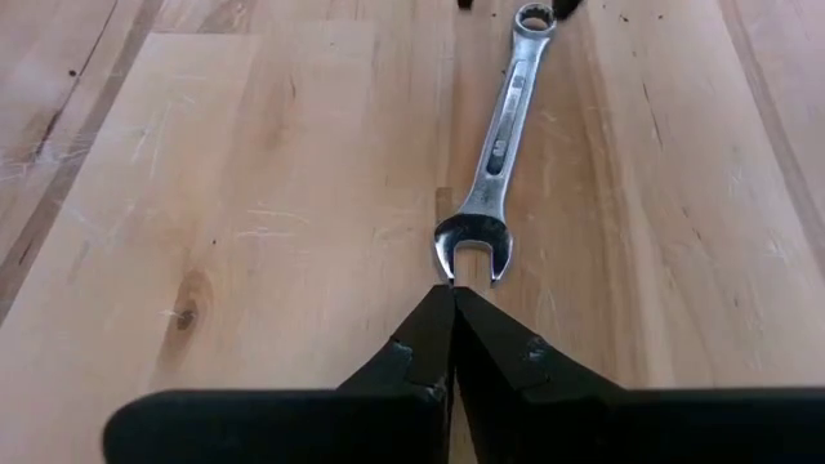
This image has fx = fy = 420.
Give the fingertip-relative position of the silver wrench at [498, 142], gripper frame.
(1) 2 cm to the right, 4 cm down, 4 cm forward
(2) 2 cm to the right, 4 cm up, 4 cm forward
(2) 2 cm to the right, 4 cm up, 4 cm forward
